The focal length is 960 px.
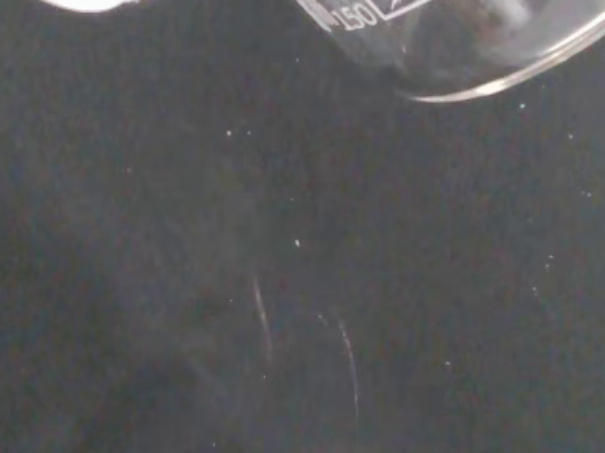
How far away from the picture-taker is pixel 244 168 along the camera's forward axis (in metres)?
0.294

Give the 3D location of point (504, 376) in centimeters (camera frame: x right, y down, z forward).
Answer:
(7.4, 5.5, 36.3)

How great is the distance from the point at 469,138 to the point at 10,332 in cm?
18.2

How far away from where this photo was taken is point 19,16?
0.251 metres

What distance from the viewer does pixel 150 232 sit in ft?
0.900

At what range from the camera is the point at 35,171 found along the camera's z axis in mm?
253

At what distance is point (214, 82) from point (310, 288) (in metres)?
0.073

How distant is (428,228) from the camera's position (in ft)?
1.118

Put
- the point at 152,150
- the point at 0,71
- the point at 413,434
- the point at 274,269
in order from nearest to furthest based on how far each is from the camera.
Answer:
1. the point at 0,71
2. the point at 152,150
3. the point at 274,269
4. the point at 413,434

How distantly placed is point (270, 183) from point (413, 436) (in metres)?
0.103

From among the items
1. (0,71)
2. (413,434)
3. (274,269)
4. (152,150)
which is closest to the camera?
(0,71)

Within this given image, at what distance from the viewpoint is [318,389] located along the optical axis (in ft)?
1.019

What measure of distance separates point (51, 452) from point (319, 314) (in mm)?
96

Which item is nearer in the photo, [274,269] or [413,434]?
[274,269]

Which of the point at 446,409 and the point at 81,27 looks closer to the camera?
the point at 81,27

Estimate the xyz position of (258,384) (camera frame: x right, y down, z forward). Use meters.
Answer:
(-0.014, 0.048, 0.297)

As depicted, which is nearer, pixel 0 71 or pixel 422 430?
pixel 0 71

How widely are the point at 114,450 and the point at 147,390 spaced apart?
0.019 m

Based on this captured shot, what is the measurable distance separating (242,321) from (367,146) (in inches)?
2.97

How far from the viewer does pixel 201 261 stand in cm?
28.4

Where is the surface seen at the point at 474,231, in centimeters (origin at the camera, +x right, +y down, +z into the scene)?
(6.2, 0.2, 35.4)

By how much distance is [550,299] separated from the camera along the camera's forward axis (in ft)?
1.242

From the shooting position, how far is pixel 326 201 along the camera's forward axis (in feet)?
1.028
